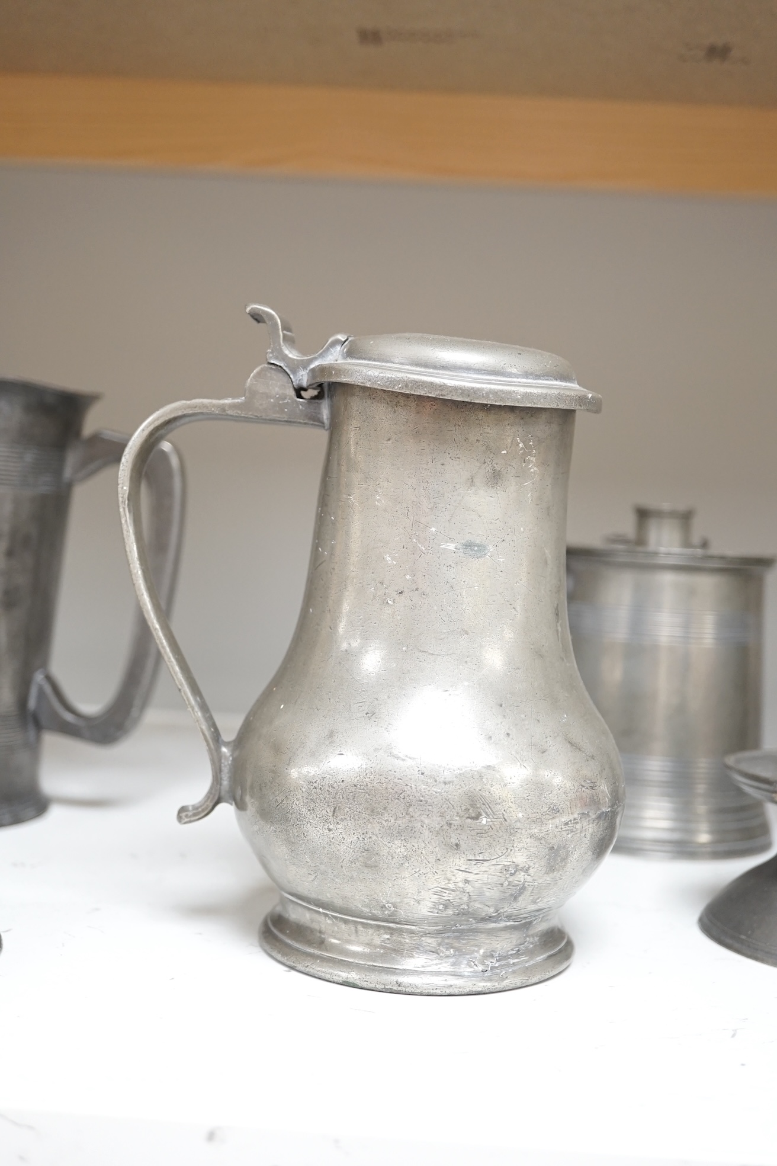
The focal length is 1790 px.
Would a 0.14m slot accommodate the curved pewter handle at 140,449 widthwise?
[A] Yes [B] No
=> [A]
